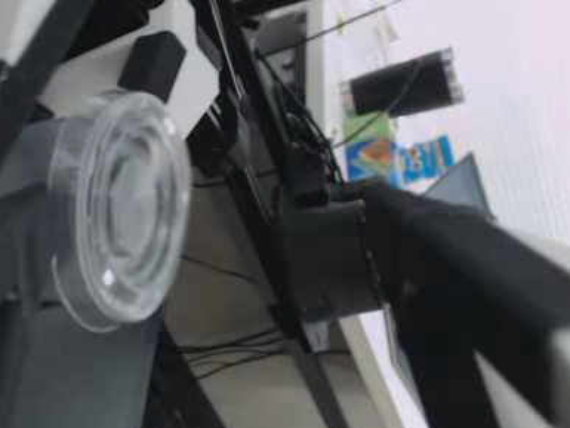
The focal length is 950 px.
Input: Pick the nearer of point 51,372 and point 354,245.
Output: Point 51,372
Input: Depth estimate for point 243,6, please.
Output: 0.801 m
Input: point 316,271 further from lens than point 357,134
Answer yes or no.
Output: No
